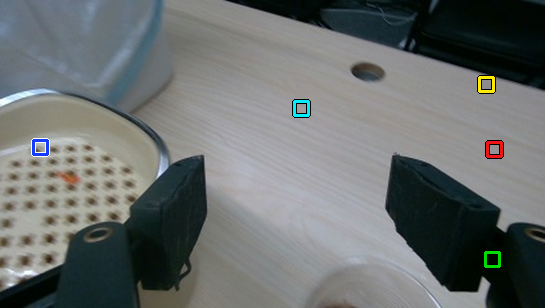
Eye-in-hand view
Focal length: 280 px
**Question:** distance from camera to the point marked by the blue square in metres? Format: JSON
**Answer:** {"result_m": 0.181}

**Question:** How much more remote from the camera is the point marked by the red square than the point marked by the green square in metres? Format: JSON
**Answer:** {"result_m": 0.245}

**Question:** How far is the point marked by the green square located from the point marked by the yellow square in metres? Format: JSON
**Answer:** {"result_m": 0.424}

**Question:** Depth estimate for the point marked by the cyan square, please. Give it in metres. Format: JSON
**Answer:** {"result_m": 0.358}

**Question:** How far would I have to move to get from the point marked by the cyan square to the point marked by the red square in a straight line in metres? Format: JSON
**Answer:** {"result_m": 0.224}

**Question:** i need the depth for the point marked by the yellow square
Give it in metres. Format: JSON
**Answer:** {"result_m": 0.388}

